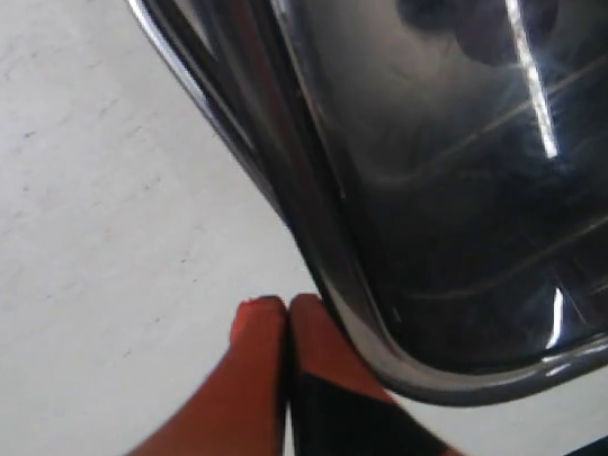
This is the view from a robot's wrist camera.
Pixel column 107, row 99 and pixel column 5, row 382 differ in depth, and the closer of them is pixel column 107, row 99.
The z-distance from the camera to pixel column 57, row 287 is 7.2 inches.
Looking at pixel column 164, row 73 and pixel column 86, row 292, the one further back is pixel column 86, row 292.
